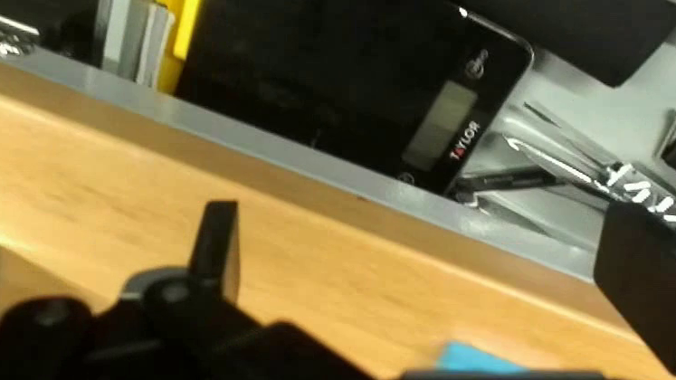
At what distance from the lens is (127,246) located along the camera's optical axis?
37.5cm

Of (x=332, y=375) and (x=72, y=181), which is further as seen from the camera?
(x=72, y=181)

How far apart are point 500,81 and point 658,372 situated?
19.2 cm

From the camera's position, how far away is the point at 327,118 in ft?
1.491

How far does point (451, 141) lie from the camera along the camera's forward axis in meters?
0.456

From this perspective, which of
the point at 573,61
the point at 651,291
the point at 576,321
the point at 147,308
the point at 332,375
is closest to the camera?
the point at 332,375

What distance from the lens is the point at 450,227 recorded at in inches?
14.88

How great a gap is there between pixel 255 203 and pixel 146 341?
23.9cm

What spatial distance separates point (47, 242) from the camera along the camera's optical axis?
38.3 cm

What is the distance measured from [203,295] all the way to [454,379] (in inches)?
1.72

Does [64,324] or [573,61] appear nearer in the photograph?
[64,324]

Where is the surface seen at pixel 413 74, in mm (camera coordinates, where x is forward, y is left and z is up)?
(435, -48, 75)

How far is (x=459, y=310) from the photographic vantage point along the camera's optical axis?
356mm

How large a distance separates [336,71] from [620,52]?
0.561 ft

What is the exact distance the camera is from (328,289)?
0.362m

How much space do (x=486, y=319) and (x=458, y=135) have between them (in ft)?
0.471

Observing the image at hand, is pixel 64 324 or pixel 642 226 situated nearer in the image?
pixel 64 324

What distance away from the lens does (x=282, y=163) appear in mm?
378

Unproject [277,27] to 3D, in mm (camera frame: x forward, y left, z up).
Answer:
(430, 40, 105)

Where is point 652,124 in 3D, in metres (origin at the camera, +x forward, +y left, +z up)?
(0.454, -0.208, 0.044)

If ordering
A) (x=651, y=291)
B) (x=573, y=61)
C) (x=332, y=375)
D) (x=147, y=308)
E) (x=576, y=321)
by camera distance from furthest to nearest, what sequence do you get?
(x=573, y=61) > (x=576, y=321) > (x=651, y=291) > (x=147, y=308) > (x=332, y=375)

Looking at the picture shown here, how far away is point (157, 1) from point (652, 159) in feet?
1.155

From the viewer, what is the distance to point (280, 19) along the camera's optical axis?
428 mm
